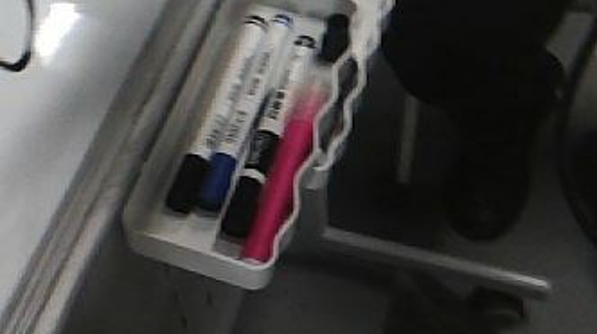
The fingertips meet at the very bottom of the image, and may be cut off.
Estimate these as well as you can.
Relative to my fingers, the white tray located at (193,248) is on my right.
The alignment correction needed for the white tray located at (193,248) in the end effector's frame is 1.5cm right and 16.9cm down.
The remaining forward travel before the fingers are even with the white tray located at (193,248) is 29.6cm.
